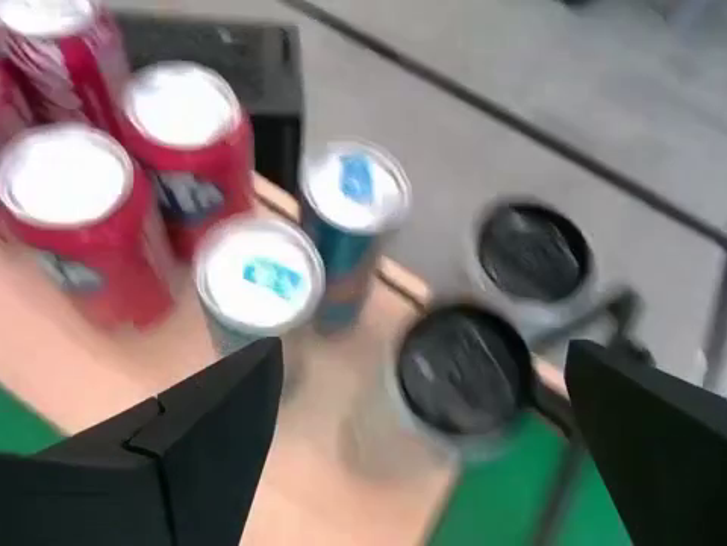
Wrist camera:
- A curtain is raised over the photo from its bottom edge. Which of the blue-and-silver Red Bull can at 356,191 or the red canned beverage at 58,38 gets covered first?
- The blue-and-silver Red Bull can
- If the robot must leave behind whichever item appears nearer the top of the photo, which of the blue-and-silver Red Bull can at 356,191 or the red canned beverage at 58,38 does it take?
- The blue-and-silver Red Bull can
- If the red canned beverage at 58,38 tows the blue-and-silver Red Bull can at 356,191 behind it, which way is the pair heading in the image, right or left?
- Left
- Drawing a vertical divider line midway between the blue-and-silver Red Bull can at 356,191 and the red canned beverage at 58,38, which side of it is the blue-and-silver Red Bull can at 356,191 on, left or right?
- Right
